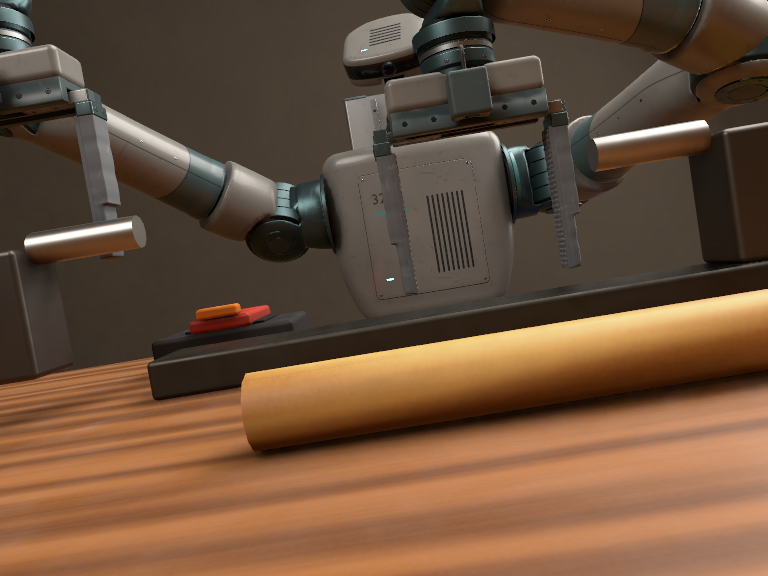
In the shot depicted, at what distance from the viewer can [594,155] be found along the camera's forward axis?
479 mm

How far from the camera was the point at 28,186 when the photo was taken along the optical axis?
2.55 m

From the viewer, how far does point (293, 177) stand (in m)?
2.53

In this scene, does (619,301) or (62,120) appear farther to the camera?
(62,120)

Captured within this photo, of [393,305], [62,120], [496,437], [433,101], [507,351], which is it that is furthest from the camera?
[393,305]

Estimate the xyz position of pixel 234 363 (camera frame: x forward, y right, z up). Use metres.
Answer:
(0.460, -0.111, -0.056)

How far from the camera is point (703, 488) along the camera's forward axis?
17.2cm

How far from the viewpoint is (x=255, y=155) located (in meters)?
2.52

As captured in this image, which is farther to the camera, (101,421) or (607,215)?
(607,215)

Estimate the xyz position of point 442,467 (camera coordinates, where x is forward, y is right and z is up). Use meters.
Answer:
(0.223, 0.021, -0.064)

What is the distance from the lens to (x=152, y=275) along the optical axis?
255.6 centimetres

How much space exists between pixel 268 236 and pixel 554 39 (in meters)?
1.94

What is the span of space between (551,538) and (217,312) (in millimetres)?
477

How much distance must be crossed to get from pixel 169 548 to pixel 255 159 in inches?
96.58

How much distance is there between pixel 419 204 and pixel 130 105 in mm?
1967

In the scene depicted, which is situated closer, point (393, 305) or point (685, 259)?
point (393, 305)

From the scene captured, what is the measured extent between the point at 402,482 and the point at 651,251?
8.371ft

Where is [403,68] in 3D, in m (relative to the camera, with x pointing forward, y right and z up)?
(1.001, 0.031, 0.353)

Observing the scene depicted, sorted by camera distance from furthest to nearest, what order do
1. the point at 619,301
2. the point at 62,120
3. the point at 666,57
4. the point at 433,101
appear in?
the point at 62,120 > the point at 666,57 > the point at 433,101 > the point at 619,301

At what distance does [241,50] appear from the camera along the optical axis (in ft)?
8.22

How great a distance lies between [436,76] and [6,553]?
1.412ft

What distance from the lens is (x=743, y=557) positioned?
0.14m

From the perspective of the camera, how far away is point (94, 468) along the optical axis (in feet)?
0.99
